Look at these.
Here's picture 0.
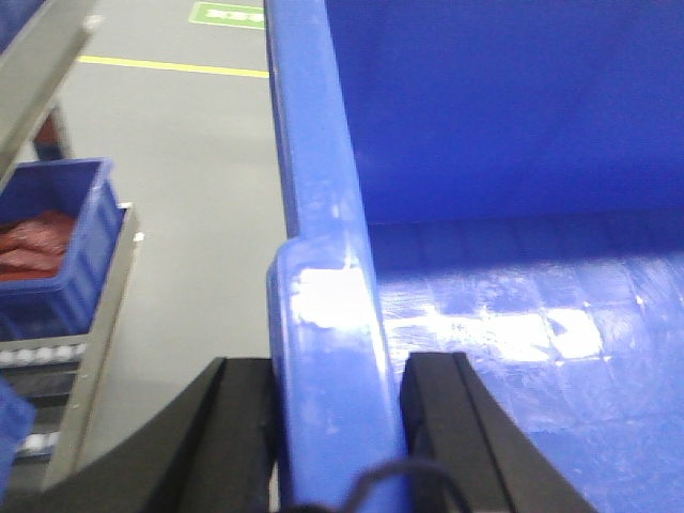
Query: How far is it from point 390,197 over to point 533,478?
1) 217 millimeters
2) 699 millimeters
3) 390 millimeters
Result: 1)
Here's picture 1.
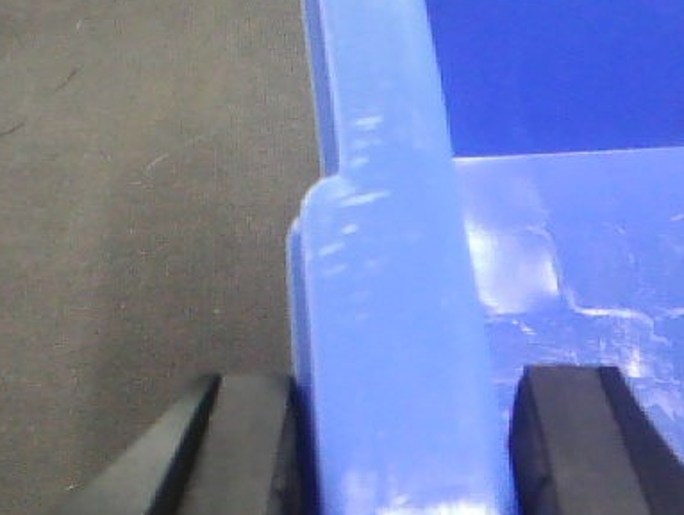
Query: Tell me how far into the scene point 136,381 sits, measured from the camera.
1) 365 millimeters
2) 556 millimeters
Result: 2)
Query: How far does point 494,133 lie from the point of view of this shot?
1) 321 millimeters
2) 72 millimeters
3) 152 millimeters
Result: 1)
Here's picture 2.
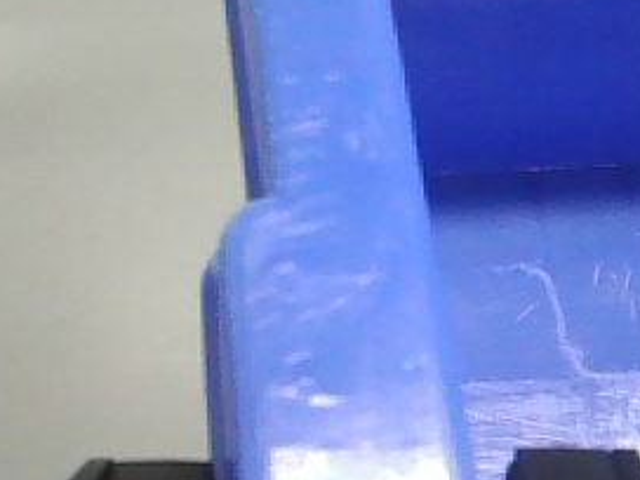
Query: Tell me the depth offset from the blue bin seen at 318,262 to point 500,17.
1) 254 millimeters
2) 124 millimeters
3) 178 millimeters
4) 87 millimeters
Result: 3)
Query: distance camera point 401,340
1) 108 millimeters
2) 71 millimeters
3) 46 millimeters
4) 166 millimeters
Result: 1)
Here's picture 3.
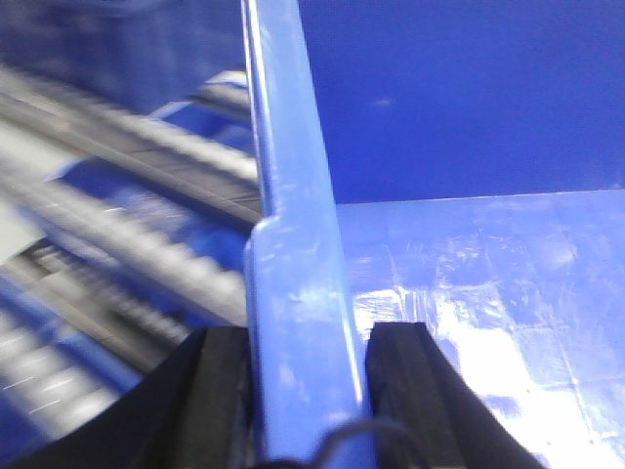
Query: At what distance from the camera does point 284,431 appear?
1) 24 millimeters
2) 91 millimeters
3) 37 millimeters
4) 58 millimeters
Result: 2)
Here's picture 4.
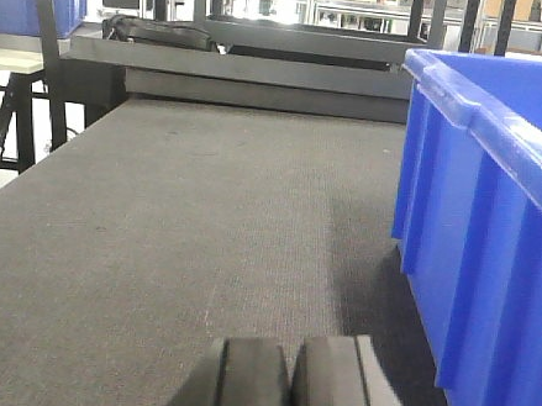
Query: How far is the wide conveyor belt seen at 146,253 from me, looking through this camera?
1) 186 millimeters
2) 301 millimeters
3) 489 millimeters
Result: 3)
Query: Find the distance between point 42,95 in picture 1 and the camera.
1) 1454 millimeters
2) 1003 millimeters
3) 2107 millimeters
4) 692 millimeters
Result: 4)
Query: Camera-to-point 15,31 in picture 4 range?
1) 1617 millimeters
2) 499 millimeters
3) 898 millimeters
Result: 1)
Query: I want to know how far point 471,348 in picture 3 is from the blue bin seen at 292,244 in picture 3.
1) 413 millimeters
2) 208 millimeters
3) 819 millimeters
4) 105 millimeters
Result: 2)
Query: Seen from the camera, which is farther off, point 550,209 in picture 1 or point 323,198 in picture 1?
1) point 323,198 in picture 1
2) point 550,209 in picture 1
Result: 2)
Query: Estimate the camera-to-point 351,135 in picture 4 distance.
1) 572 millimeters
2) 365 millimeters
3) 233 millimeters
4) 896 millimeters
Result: 4)
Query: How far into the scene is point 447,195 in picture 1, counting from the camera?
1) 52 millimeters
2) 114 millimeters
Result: 2)
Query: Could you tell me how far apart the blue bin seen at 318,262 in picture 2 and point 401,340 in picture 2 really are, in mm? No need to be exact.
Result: 11 millimeters
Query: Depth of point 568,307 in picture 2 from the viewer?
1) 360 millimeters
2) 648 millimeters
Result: 1)
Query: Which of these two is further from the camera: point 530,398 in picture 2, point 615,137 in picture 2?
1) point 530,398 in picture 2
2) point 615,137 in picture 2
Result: 2)
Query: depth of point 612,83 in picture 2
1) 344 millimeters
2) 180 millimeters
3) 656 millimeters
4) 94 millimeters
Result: 1)
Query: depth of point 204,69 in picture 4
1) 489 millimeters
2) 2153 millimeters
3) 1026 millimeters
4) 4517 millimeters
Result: 3)
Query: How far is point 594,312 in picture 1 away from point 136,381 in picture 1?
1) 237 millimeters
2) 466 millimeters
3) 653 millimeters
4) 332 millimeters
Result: 4)
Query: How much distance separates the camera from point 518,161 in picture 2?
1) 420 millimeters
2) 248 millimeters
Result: 1)
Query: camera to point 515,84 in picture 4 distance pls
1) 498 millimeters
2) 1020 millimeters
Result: 1)
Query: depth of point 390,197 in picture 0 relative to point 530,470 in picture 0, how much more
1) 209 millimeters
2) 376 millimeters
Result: 1)
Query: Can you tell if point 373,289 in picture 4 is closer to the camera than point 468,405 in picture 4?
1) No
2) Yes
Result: 1)
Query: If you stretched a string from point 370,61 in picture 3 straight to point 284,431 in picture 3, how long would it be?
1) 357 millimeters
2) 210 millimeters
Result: 2)
